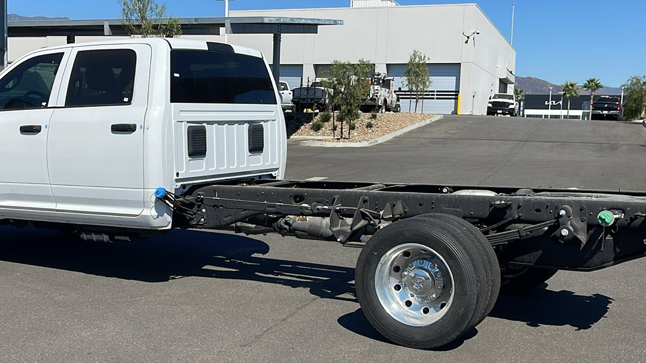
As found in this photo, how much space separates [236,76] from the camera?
7.49 metres

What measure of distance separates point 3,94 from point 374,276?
13.9ft

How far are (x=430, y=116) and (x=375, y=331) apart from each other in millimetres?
40337

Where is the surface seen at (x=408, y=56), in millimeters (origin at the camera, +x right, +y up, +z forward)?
(7200, 10528, 66673)

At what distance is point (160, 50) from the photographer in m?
6.70

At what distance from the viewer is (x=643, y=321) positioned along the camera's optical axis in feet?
20.7

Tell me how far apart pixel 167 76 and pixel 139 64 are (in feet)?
0.97

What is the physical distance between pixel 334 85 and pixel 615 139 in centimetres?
1198

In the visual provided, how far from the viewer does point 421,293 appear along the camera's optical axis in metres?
5.43

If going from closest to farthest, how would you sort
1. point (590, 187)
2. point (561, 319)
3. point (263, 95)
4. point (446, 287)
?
point (446, 287)
point (561, 319)
point (263, 95)
point (590, 187)

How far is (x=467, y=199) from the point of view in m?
5.72

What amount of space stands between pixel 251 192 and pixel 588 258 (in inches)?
105

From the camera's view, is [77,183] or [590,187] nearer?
[77,183]

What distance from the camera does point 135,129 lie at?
6515mm

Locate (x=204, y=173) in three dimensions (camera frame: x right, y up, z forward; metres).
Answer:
(-1.06, 0.07, 6.97)

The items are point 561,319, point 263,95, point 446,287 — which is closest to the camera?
point 446,287

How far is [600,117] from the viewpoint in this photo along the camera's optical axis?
56.5 m

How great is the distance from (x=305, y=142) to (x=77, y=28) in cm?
1302

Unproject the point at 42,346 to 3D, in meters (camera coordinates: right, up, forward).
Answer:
(-1.94, -1.14, 5.29)

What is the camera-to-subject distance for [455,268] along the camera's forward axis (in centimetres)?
516

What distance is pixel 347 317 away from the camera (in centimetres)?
615

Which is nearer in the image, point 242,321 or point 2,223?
point 242,321
